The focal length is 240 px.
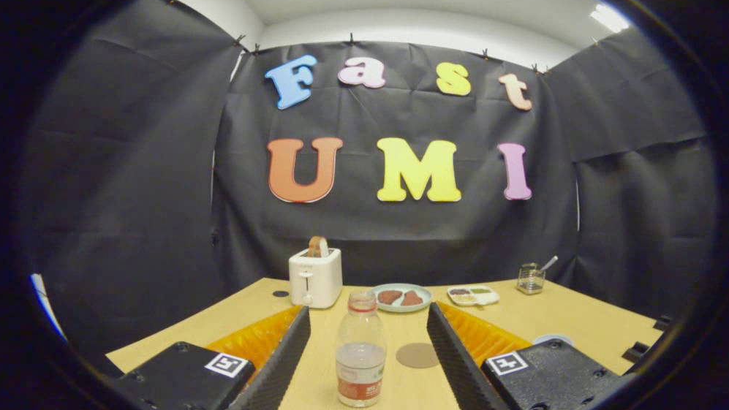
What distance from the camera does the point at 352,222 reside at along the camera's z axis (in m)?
0.925

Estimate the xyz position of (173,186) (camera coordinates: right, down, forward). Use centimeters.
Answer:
(-75.2, -9.4, 72.3)

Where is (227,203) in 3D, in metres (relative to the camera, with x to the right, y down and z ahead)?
(-0.622, -0.014, 0.961)

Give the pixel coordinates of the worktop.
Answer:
(572, 316)

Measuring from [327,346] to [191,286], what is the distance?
2.463ft

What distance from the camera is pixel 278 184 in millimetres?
961

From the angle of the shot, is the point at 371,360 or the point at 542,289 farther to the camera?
the point at 542,289

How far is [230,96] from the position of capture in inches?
38.39

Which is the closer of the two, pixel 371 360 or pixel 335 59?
pixel 371 360

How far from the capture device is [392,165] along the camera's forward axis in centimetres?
96.7

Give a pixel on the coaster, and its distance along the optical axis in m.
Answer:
[417, 354], 0.349 m

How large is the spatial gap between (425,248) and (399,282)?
184mm

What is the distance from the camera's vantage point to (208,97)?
85.3 cm

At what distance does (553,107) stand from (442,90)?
2.454ft

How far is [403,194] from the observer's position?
37.14 inches

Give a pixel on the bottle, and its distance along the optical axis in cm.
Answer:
(360, 352), 20.7 cm

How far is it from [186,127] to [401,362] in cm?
117.0

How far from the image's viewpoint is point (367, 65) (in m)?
1.060

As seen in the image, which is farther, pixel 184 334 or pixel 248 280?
pixel 248 280

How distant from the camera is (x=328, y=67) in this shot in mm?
1059
